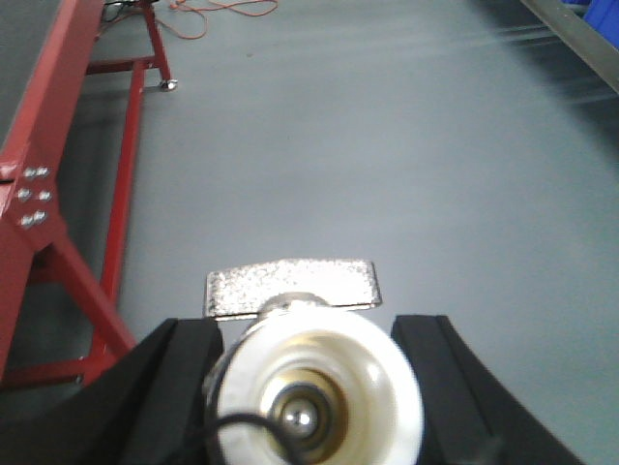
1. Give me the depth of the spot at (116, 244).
4.4 feet.
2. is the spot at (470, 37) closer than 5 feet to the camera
No.
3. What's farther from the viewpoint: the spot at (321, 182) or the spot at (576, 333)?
The spot at (321, 182).
